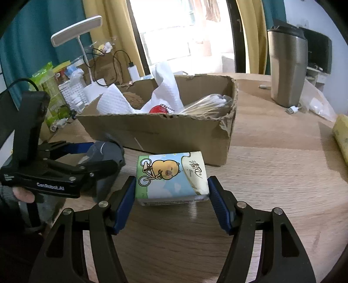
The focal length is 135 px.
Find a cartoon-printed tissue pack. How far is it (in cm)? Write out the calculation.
Pixel: (172, 178)
Edges: (136, 181), (206, 176)
Size in the image = √((206 − 136)² + (181 − 176)²) = 70 px
Actual size ≈ 6.0 cm
Distance = focal length × actual size / size in the image = 135 × 6.0 / 70 = 11.6 cm
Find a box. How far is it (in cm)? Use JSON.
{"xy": [165, 135], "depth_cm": 13.3}
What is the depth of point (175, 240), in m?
0.100
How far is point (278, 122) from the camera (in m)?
0.172
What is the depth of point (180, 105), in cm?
21.4
